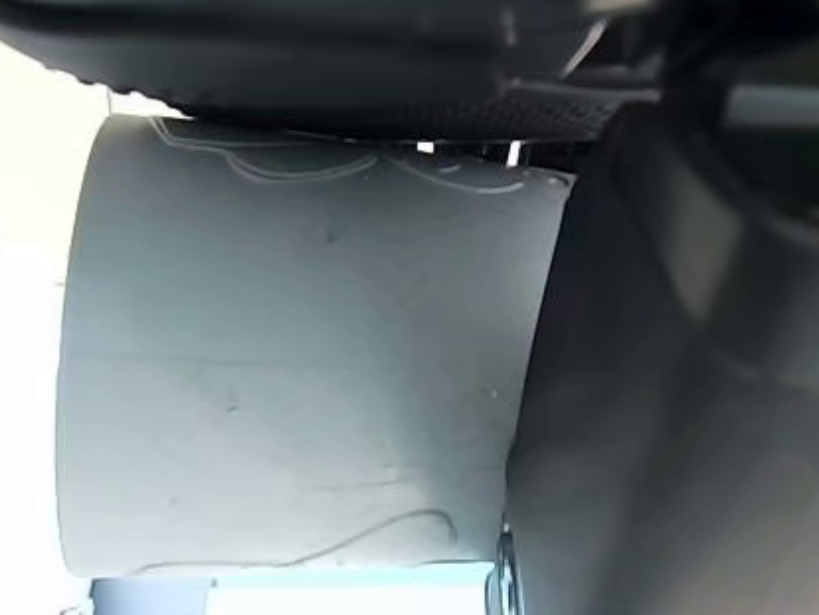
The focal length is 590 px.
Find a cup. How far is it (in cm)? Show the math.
Pixel: (283, 376)
Edges: (275, 564), (331, 145)
Size in the image = √((331 − 275)² + (564 − 145)²) = 423 px
Physical size ≈ 5.2 cm
Distance = focal length × physical size ÷ size in the image = 590 × 5.2 ÷ 423 = 7.3 cm
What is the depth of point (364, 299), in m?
0.07
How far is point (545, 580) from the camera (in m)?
0.06
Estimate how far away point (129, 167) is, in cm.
6.8
